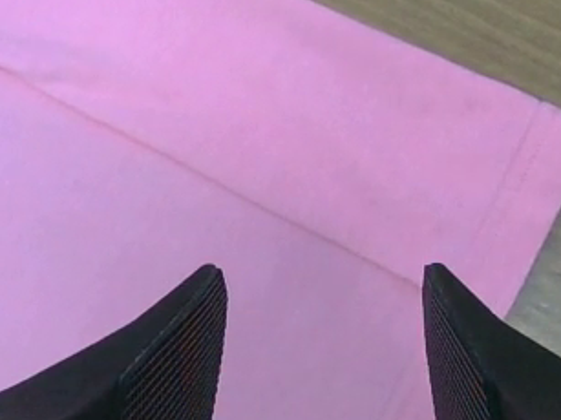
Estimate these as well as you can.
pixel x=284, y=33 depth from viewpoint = 0.279 meters
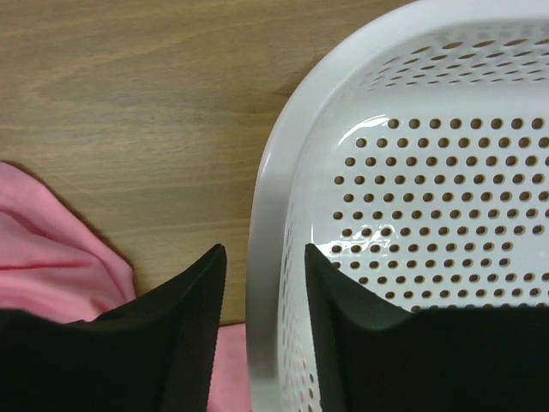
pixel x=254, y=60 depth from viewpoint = 0.186 meters
